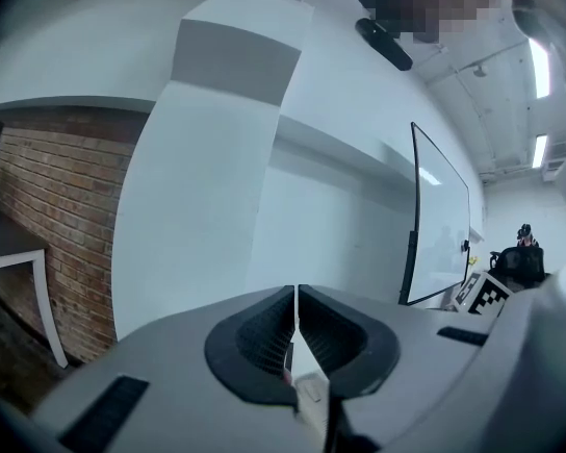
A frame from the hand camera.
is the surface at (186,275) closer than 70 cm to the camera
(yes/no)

yes

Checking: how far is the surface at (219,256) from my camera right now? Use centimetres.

~42.7 cm

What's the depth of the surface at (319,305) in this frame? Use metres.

~0.085 m

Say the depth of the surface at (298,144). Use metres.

~0.666 m

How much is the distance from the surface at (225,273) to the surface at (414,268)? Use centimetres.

~72.0 cm

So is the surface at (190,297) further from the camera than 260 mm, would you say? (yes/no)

yes

